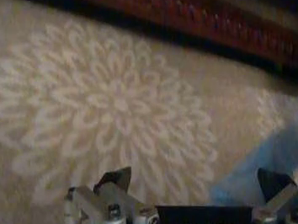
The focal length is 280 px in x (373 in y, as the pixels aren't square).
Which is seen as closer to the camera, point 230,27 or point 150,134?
point 150,134

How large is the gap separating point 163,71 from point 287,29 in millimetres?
422

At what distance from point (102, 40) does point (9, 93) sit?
25.0 cm

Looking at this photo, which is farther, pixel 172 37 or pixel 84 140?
pixel 172 37

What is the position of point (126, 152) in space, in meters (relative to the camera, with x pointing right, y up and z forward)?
(-0.038, -0.054, 0.506)

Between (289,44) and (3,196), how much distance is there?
0.811 metres

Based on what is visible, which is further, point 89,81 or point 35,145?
point 89,81

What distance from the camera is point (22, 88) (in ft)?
1.654

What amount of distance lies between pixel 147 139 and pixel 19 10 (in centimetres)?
35.6

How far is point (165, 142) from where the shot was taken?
0.558 meters

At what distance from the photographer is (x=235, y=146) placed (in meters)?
0.639

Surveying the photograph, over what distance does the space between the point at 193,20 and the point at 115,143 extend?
33.0 centimetres

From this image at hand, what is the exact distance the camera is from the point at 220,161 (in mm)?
590

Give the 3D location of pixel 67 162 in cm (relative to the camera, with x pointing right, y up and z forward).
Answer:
(-12.5, -5.8, 45.1)

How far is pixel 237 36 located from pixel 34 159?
563 millimetres

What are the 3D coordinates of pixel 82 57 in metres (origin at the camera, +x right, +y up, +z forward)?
(-0.141, 0.090, 0.611)

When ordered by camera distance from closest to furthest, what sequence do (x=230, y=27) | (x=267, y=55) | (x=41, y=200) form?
(x=41, y=200) → (x=230, y=27) → (x=267, y=55)

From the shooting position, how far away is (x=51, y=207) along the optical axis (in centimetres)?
40.2

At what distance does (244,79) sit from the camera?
856 millimetres

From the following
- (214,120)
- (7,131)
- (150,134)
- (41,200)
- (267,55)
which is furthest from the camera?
(267,55)

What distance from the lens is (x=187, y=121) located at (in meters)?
0.623

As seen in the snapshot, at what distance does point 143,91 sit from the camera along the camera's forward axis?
2.043ft

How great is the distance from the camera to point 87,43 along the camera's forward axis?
2.117ft
